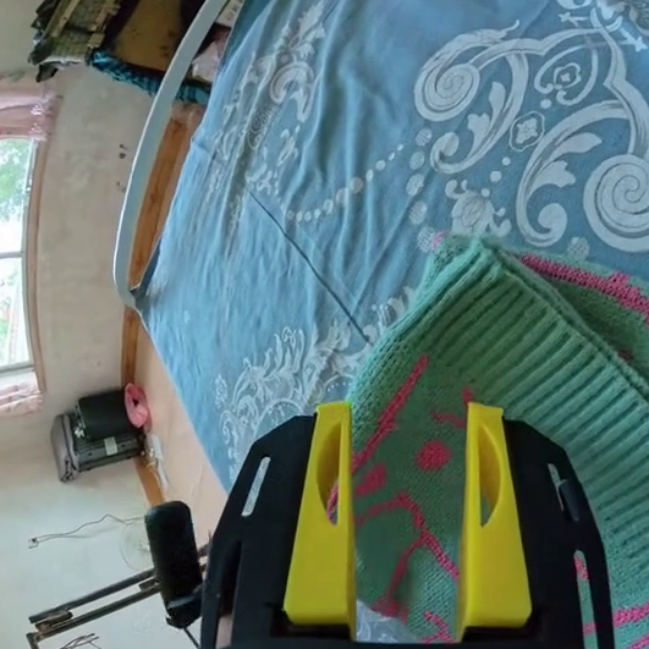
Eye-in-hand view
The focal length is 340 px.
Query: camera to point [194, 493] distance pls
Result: 3234mm.
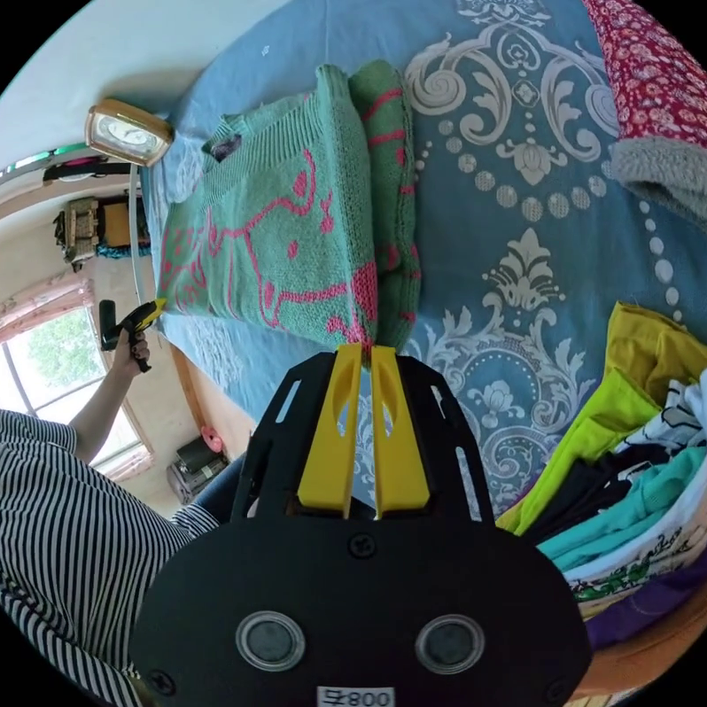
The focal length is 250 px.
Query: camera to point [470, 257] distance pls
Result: 275mm.
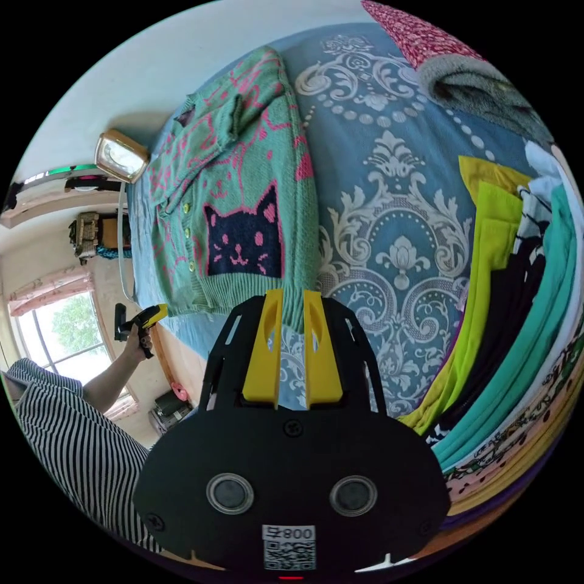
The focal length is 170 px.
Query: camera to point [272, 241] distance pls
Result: 328mm.
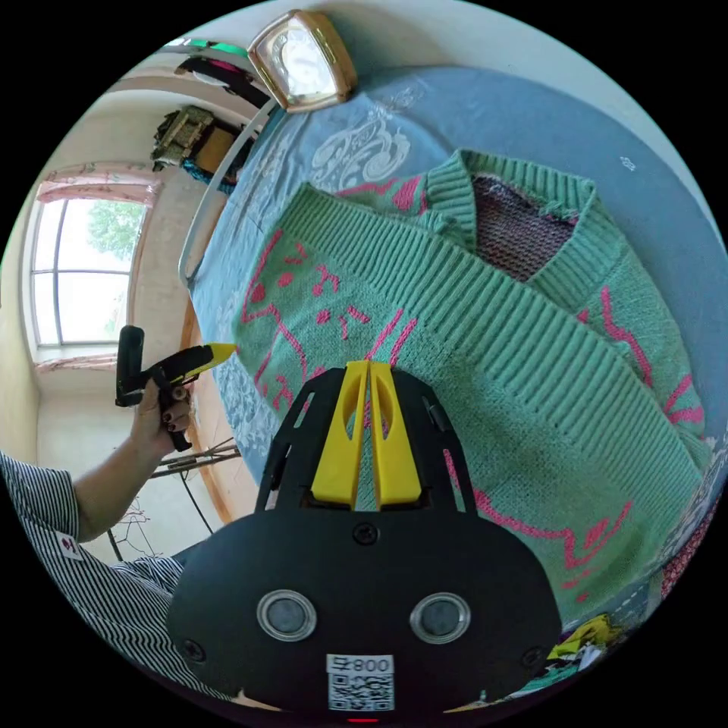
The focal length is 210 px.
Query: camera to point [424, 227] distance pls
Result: 220mm.
